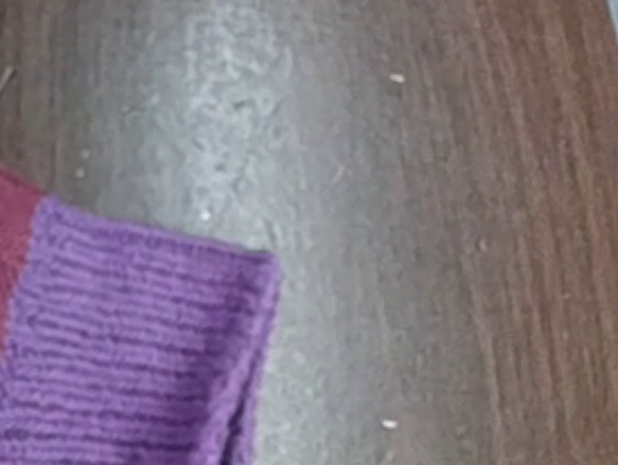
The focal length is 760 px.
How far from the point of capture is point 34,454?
0.093 metres

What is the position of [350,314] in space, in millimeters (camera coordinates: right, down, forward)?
(7, 14, 131)

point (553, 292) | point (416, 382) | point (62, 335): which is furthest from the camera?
point (553, 292)

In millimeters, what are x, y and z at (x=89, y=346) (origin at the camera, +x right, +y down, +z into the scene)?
(-30, 16, 99)

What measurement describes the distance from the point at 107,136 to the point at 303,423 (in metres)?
0.057

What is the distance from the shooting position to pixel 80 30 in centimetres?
11.8

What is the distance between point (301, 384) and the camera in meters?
0.124

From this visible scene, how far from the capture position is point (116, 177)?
0.116m

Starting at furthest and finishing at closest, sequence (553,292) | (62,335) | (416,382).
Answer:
(553,292)
(416,382)
(62,335)

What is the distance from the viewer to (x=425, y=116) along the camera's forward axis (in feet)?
0.485

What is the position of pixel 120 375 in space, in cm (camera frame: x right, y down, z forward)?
(-2.5, 2.0, 10.0)

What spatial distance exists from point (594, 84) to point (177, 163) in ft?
0.358

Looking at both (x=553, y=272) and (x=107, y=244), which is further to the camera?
(x=553, y=272)

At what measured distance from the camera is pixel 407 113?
14.6 centimetres

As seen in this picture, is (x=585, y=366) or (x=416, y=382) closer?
(x=416, y=382)

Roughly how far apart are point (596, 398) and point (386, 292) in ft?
0.194

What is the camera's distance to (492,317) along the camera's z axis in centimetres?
14.6

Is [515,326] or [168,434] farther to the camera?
[515,326]

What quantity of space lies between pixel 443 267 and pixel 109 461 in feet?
0.241

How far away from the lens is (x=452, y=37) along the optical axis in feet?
0.512

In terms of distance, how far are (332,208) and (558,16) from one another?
8.6 centimetres

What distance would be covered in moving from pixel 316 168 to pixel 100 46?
43 mm

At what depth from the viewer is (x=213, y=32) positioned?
0.129m
